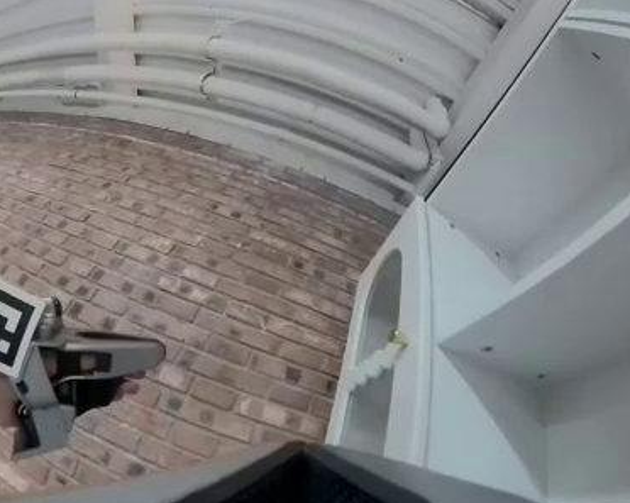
### Please report the distance between the lens and pixel (456, 258). In centimeters, please.
42.5

### Need depth of pixel (144, 322) from the camera. In centimeters, please.
57.3

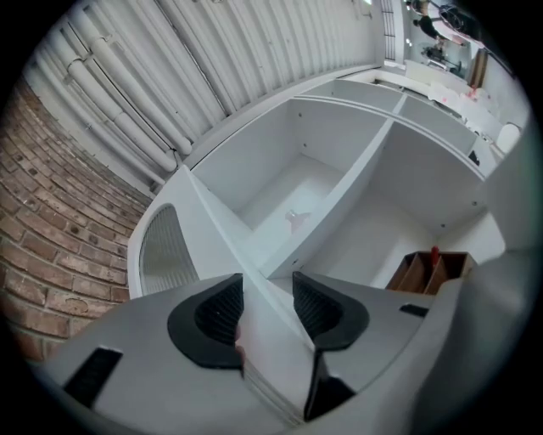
### Please report the distance between the lens and pixel (301, 227). In centimeters, please.
14.4

### Need depth of pixel (232, 318) from the camera. In centimeters, please.
7.9

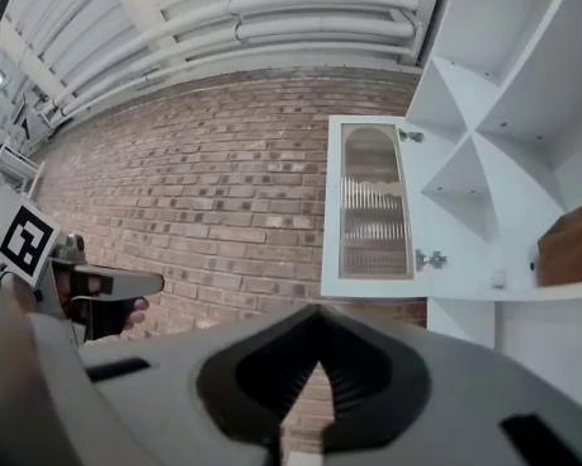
### Please report the distance between the lens and pixel (203, 151). In centimeters, please.
86.5

### Need depth of pixel (375, 59) from the camera. In centimeters, please.
88.3

